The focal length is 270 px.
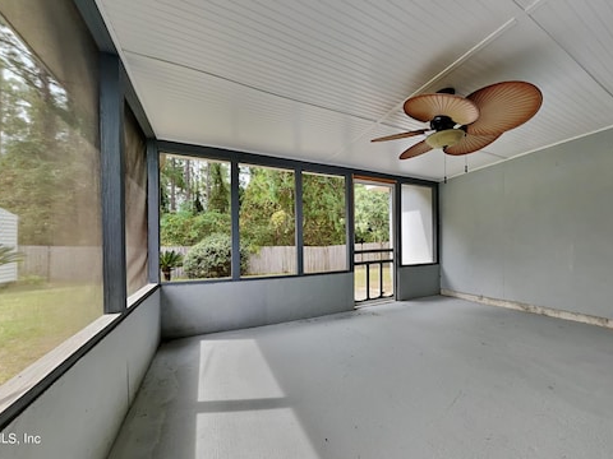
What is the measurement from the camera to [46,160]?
1432mm

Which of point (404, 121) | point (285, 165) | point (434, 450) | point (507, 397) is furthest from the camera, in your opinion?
point (285, 165)

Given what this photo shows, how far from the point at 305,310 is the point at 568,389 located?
3.18 m

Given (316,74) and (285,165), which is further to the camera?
(285,165)

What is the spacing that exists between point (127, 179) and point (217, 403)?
6.84ft

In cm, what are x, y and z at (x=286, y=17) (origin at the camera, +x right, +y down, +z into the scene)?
(-11, -134, 170)

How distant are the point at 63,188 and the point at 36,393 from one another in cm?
100

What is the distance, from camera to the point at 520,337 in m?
3.15

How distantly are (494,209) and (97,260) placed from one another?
565 centimetres

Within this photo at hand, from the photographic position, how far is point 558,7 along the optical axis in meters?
1.49

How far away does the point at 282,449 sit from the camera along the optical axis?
1641mm

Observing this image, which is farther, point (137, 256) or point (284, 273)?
point (284, 273)

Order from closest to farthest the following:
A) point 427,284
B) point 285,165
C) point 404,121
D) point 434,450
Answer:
1. point 434,450
2. point 404,121
3. point 285,165
4. point 427,284

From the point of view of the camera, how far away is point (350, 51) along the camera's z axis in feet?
6.40

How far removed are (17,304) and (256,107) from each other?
7.62 feet

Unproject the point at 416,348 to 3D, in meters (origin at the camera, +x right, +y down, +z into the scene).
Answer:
(1.31, 1.39, 2.96)

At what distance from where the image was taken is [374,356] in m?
2.83

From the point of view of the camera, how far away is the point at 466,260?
202 inches

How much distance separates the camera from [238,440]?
1.75 m

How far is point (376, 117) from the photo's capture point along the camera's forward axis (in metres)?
2.94

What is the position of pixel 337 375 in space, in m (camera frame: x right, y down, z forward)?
(0.32, 1.36, 2.46)

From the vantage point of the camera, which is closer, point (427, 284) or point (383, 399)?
point (383, 399)

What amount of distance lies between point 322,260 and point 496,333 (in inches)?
114
